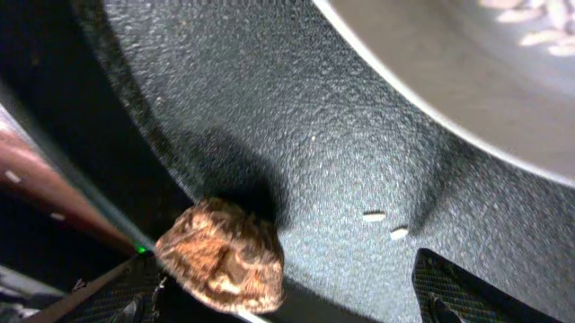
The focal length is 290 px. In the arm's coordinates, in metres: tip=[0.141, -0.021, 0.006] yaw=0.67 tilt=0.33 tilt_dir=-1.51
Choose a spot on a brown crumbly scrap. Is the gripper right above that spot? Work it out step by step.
Brown crumbly scrap: at (220, 252)
Where the gripper would land: (285, 262)
Error right in the image ≈ -0.022 m
Error up in the image ≈ 0.001 m
Image right, in the arm's axes = (cos(yaw), sin(yaw)) = (cos(0.67), sin(0.67)) = (0.784, 0.621)
Image up, in the arm's axes = (-sin(yaw), cos(yaw)) = (-0.621, 0.784)
Move = error right × image right + error up × image up = -0.022 × (0.784, 0.621) + 0.001 × (-0.621, 0.784) = (-0.018, -0.013) m
New position = tip + move = (0.141, -0.021) + (-0.018, -0.013) = (0.123, -0.034) m
Distance to move = √((-0.018)² + (-0.013)²) = 0.022 m
Lined up (within 0.02 m)? 0.022 ≥ 0.02, so no
